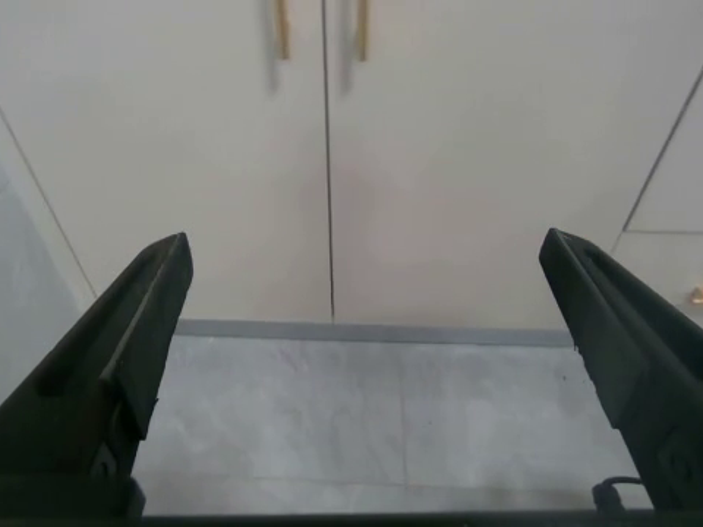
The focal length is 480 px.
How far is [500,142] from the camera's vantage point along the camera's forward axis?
1.907ft

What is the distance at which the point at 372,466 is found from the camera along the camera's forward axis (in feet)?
2.443

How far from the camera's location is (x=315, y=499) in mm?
706

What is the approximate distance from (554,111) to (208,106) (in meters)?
0.398

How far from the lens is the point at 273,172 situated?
60.9 cm

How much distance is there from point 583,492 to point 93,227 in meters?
0.822

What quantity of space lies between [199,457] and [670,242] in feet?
2.544

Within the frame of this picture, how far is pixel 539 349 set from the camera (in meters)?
0.914

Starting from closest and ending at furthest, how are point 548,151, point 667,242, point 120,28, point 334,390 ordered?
point 120,28 < point 548,151 < point 667,242 < point 334,390

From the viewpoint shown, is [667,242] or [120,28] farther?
[667,242]

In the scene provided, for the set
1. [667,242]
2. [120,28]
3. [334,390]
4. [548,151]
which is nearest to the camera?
[120,28]

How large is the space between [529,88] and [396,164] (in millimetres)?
171

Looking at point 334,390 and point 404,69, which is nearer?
point 404,69

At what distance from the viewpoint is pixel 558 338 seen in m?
0.879

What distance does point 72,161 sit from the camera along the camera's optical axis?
0.601 meters

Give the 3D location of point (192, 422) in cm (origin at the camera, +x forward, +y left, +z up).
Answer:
(79.5, 27.3, -27.0)

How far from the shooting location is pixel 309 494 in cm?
71.4

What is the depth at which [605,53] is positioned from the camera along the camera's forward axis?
0.513 meters

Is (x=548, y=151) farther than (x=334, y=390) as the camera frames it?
No

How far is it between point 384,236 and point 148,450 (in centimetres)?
51.9

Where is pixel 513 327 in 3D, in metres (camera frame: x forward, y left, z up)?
(0.810, -0.267, -0.107)

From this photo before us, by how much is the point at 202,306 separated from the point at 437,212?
41.0 cm

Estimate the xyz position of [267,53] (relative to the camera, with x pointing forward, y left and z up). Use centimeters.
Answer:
(51.1, 9.2, 22.5)
